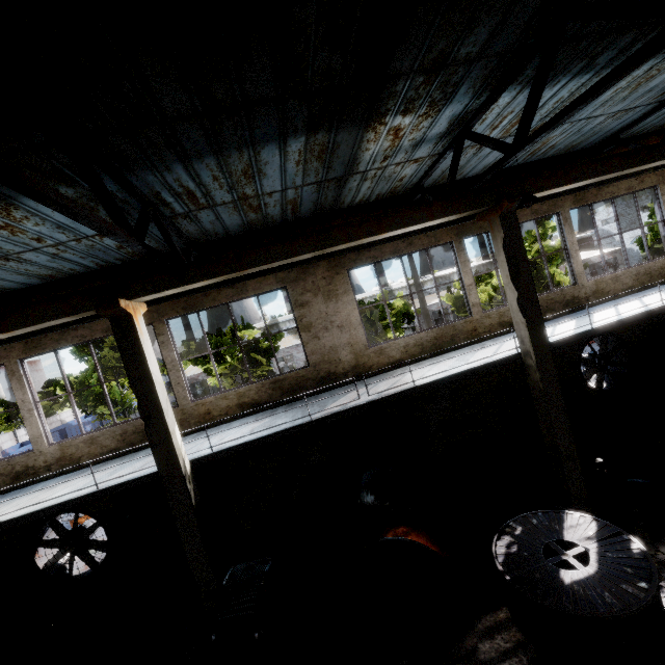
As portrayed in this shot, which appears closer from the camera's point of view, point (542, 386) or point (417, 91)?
point (417, 91)

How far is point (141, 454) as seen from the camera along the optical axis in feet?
30.8

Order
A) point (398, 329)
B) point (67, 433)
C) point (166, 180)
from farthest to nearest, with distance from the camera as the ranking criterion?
point (67, 433) > point (398, 329) > point (166, 180)

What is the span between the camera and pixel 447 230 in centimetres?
1102

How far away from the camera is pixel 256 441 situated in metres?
7.84

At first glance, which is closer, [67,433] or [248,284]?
[248,284]

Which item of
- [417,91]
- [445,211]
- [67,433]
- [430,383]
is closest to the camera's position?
[417,91]

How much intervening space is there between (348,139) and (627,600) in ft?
27.5

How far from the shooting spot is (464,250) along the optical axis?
36.4 ft

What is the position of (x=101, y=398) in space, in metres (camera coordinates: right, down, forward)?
(-16.46, 4.70, 23.67)

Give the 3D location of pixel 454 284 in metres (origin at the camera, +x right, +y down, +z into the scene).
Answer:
(11.08, -4.38, 30.17)

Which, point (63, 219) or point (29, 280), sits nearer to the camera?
point (63, 219)

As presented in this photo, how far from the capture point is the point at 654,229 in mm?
33125

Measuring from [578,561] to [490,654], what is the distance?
7.35ft

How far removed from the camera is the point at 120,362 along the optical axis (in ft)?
85.2

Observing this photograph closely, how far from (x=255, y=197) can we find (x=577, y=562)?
9.18 meters

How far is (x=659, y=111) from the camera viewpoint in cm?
971

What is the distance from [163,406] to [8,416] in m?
60.9

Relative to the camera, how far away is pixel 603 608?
14.0 feet

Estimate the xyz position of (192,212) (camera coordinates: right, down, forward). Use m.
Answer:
(-3.27, -2.81, 7.78)

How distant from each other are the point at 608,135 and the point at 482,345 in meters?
8.18

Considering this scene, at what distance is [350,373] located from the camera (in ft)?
35.0

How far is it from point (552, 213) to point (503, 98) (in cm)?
645
